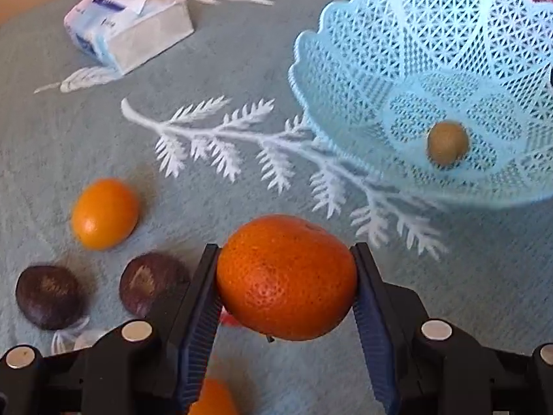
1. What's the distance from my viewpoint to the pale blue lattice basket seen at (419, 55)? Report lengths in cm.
30.4
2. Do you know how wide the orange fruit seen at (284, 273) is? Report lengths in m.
0.037
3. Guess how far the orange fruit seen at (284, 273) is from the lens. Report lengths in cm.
9.4
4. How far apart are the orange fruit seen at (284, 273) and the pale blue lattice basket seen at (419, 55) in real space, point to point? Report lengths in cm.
25.9
